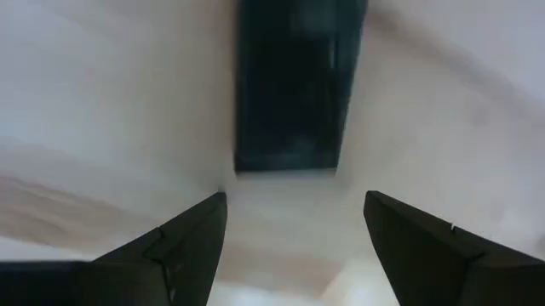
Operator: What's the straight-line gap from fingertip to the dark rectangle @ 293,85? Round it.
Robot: Something like 2 inches.
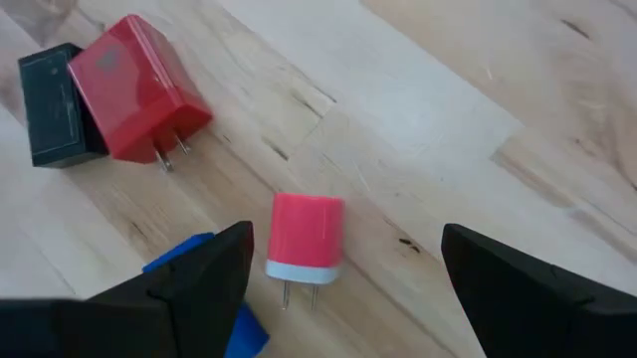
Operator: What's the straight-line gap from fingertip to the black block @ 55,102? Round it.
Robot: Something like 7 inches.
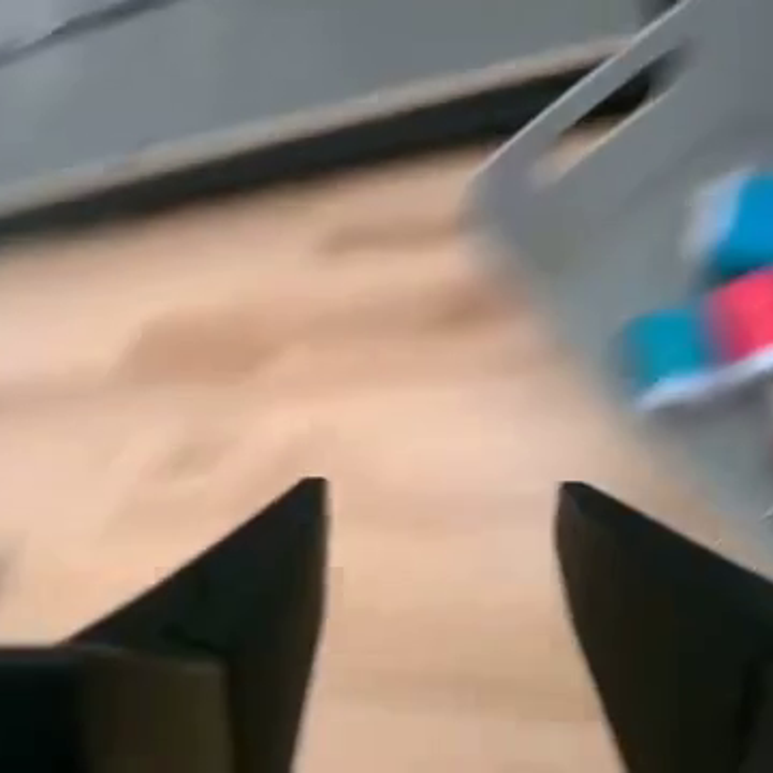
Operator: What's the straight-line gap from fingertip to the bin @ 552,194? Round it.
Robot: Something like 8 inches.
